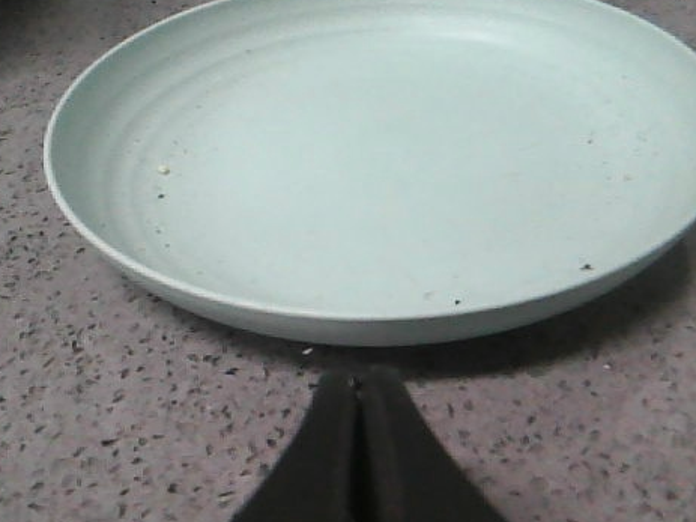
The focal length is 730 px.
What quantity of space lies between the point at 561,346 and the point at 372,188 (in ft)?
0.260

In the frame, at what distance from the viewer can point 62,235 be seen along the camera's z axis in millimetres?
222

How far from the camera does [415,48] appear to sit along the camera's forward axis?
29.4cm

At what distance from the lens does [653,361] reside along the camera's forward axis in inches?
6.75

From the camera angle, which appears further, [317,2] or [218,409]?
[317,2]

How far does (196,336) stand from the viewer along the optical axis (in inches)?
7.38

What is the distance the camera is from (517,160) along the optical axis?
23.3 cm

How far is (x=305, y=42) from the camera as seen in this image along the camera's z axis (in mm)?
296

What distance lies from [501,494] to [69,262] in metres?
0.135

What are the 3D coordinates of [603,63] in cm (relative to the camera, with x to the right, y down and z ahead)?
(9.1, -7.0, 25.8)

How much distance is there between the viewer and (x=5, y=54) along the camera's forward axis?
1.063 ft

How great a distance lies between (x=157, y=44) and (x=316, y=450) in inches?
8.44

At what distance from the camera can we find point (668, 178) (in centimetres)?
21.1

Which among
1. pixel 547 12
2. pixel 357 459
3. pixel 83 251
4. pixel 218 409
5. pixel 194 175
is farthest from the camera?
pixel 547 12

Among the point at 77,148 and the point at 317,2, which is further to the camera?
the point at 317,2

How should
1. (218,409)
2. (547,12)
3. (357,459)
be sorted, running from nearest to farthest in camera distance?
(357,459), (218,409), (547,12)

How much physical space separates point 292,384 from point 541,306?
6.0 cm

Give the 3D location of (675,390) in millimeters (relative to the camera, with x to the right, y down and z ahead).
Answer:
(73, 29, 165)

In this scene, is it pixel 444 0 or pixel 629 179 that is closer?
pixel 629 179

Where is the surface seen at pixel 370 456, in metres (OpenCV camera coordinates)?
(0.003, 0.023, 0.089)

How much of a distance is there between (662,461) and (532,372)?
1.28 inches

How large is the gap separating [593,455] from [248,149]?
148 millimetres

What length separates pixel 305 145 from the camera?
0.814ft
